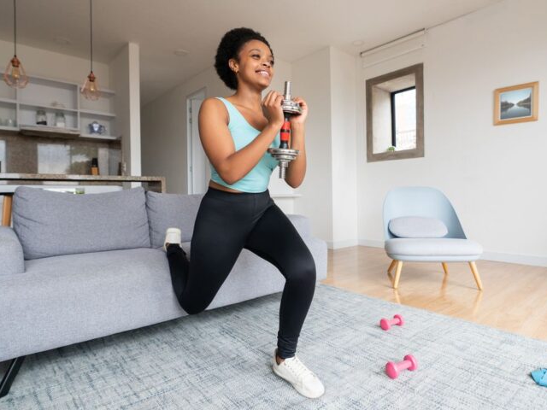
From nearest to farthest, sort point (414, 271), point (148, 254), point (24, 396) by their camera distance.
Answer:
1. point (24, 396)
2. point (148, 254)
3. point (414, 271)

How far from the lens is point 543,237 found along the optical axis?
11.1 ft

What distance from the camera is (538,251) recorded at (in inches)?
134

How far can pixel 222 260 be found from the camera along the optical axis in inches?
47.7

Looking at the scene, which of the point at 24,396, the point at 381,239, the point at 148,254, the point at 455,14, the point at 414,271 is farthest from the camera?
the point at 381,239

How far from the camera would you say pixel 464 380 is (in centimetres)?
127

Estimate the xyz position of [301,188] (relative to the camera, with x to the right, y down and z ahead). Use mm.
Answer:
(407, -247, 5078)

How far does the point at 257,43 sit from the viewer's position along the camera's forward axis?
50.1 inches

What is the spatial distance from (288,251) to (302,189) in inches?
154

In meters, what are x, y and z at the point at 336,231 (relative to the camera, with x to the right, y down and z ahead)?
(0.84, 0.36, 4.65)

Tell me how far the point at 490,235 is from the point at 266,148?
11.7ft

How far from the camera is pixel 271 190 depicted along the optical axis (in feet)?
15.9

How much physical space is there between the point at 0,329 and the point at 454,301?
2.37m

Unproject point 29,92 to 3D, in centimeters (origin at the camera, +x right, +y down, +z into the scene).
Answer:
(-331, -153, 457)

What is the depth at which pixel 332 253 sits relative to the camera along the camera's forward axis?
4258 millimetres

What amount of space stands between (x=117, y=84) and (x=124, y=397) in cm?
480

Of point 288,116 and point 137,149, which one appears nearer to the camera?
point 288,116

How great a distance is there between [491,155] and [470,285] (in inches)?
69.5

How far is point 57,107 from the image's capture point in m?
4.54

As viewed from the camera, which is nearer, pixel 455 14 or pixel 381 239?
pixel 455 14

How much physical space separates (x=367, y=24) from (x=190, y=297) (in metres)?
3.97

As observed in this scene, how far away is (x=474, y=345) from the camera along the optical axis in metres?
1.56
